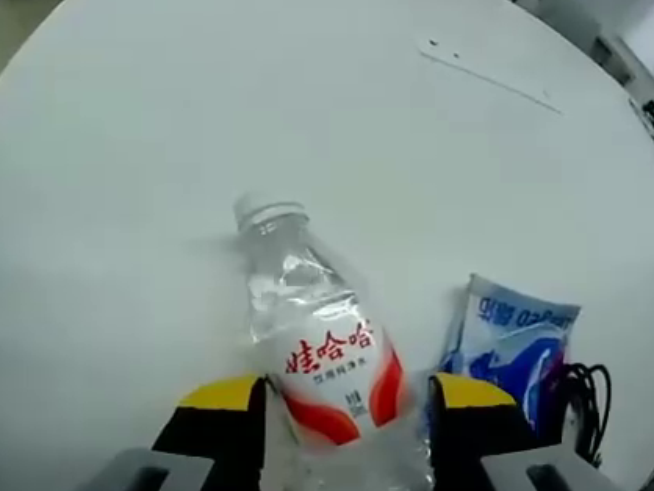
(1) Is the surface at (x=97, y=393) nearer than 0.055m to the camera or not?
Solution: no
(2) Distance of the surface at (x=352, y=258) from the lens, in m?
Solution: 0.197m
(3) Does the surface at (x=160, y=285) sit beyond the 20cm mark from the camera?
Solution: no
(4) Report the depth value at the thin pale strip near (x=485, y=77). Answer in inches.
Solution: 13.9in
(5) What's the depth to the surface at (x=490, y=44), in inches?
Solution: 16.5in
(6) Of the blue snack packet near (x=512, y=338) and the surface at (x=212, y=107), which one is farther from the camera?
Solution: the surface at (x=212, y=107)
